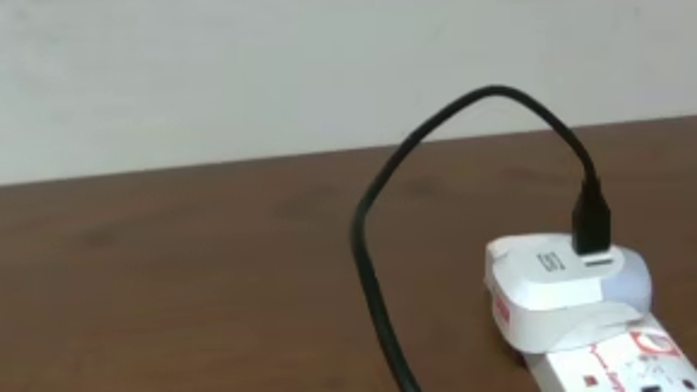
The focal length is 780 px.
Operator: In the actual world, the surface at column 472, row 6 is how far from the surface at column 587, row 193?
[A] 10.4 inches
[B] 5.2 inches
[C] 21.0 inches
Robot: A
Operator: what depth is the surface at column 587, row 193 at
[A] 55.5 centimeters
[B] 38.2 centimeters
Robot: B
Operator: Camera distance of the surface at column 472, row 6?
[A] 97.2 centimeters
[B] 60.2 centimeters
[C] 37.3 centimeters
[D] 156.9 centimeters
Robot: B
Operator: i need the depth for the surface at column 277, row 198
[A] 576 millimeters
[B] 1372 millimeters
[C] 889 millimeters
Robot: A
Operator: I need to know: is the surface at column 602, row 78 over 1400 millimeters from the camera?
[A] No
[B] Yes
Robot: A
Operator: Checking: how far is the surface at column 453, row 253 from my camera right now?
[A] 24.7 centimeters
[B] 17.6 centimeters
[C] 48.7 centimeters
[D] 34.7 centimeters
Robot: C
